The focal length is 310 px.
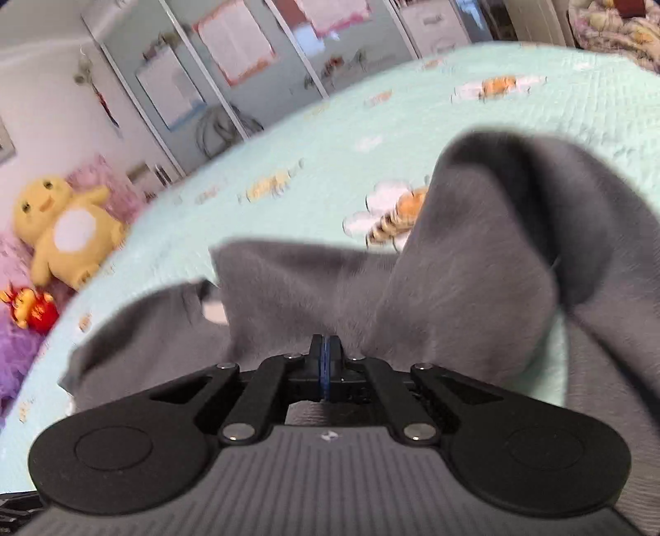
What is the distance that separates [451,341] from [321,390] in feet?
0.172

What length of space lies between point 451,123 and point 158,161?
238.8 cm

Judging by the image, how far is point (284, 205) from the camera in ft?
1.355

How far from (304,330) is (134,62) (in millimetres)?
2759

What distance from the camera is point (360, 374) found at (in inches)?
3.75

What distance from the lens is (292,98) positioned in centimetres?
189.5

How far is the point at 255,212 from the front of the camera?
0.450 m

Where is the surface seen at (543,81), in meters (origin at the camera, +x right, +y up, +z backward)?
(0.358, 0.319, -0.353)

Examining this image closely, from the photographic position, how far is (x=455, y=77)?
0.561m

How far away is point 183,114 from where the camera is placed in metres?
1.993

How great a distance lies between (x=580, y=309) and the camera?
110mm

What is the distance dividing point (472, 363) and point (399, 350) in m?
0.031

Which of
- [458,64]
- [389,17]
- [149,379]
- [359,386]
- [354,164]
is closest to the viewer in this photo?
[359,386]

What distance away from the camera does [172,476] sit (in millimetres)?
41

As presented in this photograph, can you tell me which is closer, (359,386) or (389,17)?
(359,386)

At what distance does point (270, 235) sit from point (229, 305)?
187mm

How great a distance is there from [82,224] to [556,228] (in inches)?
57.84

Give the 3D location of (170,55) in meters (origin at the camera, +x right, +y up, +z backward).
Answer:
(-1.212, 1.612, -1.665)

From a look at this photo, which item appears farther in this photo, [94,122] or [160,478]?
[94,122]

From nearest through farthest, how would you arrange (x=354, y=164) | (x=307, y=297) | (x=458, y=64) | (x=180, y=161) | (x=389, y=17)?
(x=307, y=297) → (x=354, y=164) → (x=458, y=64) → (x=389, y=17) → (x=180, y=161)

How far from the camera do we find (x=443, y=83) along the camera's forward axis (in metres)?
0.558

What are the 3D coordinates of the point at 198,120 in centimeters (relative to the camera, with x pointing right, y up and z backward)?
(-103.2, 115.9, -202.7)

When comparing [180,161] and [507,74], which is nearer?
[507,74]
